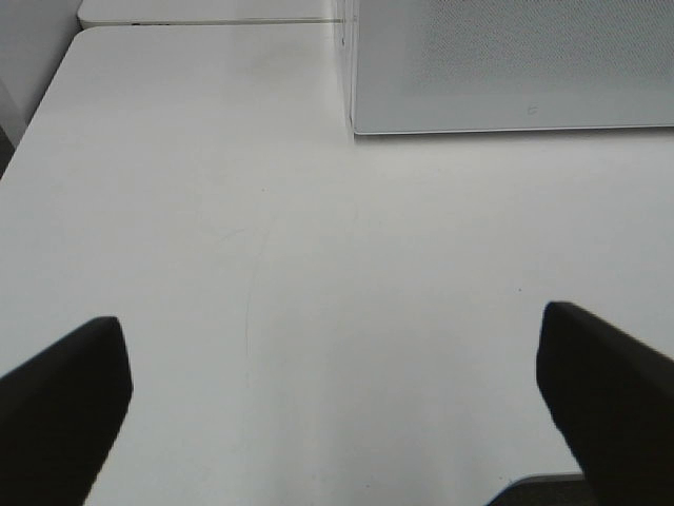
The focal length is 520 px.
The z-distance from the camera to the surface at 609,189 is 0.496 m.
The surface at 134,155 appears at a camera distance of 0.532 m.
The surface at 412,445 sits 0.344 m from the camera.
